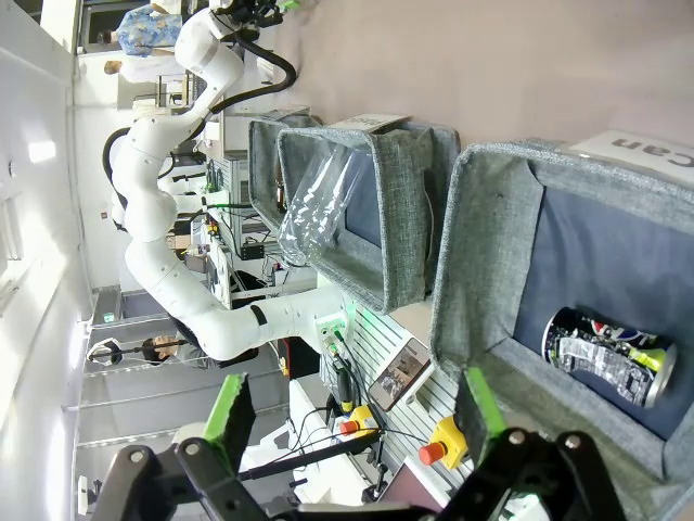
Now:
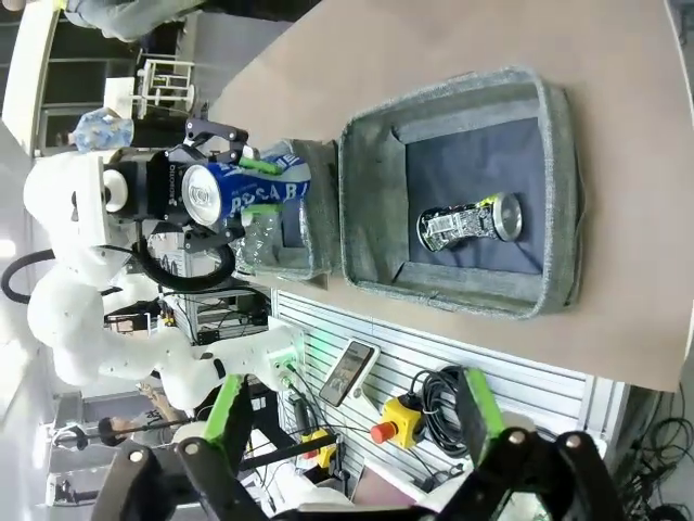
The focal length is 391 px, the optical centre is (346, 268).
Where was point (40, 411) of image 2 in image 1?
[78, 308]
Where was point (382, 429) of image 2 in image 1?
[431, 450]
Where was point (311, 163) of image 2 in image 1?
[400, 171]
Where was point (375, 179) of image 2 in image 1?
[490, 221]
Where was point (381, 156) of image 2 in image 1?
[505, 189]
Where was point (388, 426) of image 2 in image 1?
[438, 446]
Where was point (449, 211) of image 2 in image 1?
[593, 338]
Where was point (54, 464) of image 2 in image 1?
[89, 362]
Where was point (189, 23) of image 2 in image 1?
out of view
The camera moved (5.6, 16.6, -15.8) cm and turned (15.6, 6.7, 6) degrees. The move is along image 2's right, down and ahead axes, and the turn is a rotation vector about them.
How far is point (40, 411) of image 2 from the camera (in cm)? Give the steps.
Same point in image 1: (78, 308)
Lens distortion: too large to triangulate
Depth by eye ≈ 379.4 cm
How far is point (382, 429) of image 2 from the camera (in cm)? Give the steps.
Same point in image 1: (431, 450)
Lens distortion: too large to triangulate
Depth by eye ≈ 69.1 cm
